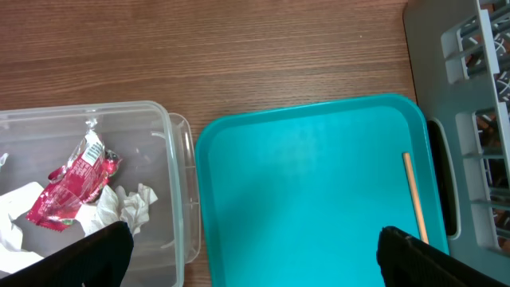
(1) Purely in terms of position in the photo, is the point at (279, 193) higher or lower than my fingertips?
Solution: Higher
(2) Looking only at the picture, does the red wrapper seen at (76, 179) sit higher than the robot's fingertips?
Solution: Yes
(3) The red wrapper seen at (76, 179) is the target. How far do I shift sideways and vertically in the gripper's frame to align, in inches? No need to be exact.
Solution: Left: 8 in, then down: 4 in
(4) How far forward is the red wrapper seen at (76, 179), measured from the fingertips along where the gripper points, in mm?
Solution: Approximately 178 mm
